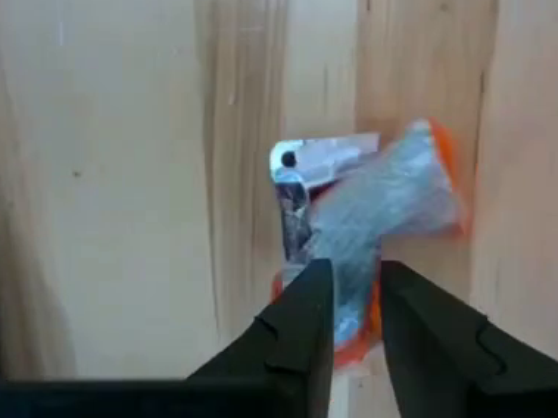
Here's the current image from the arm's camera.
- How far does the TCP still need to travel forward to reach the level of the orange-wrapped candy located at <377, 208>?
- about 15 mm
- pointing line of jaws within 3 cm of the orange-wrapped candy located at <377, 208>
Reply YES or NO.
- YES
